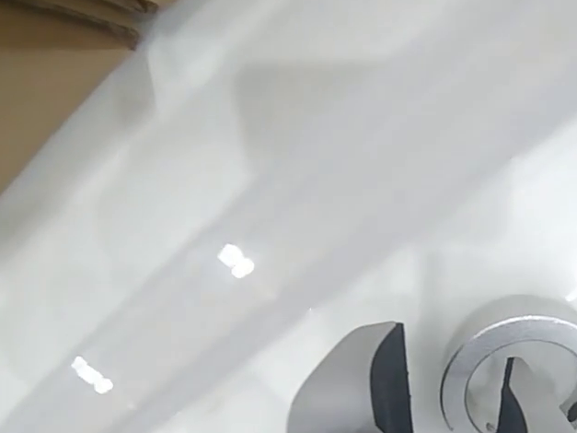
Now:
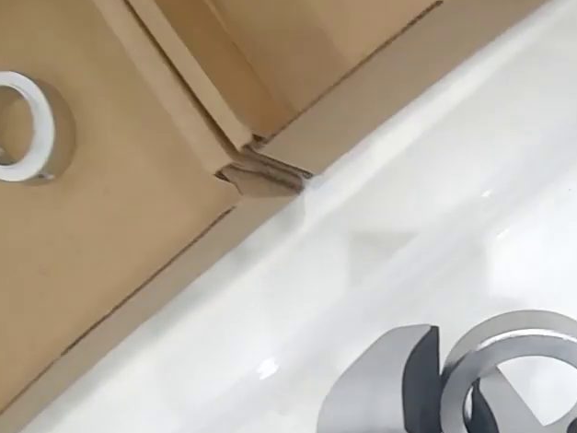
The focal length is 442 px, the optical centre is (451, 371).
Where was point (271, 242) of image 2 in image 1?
[99, 145]
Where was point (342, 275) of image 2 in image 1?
[236, 211]
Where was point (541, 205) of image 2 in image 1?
out of view
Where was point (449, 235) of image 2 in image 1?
[431, 140]
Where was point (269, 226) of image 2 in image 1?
[91, 112]
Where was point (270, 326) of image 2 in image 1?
[123, 295]
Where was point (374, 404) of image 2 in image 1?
moved
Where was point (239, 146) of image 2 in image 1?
out of view
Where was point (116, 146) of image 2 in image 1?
out of view
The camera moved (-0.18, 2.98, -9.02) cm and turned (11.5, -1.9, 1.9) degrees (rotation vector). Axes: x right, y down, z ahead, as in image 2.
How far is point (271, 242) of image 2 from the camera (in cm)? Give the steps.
In image 1: (99, 145)
Lens distortion: too large to triangulate
Estimated depth ≈ 21.1 cm
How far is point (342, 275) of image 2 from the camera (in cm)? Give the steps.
In image 1: (236, 211)
Lens distortion: small
Without the rotation = (236, 211) rotated by (-11.5, 1.9, -1.9) degrees = (260, 314)
Disparity in x = 260 − 342 = -82 px
Pixels from centre = 260 − 451 = -191 px
Depth = (focal length × move right − pixels from centre × move ahead) / disparity = (442 × (-0.18) − (-191) × (-9.02)) / (-82) = (-79.56 − 1722.82) / (-82) = -1802.38 / (-82) = 22.0 cm
